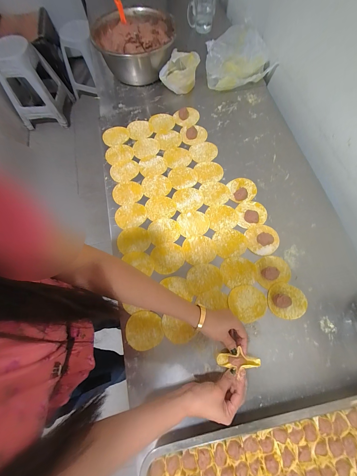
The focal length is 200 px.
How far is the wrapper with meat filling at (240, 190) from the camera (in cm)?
57.0
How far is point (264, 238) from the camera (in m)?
0.511
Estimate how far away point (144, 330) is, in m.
0.457
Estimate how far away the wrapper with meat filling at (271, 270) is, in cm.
48.9
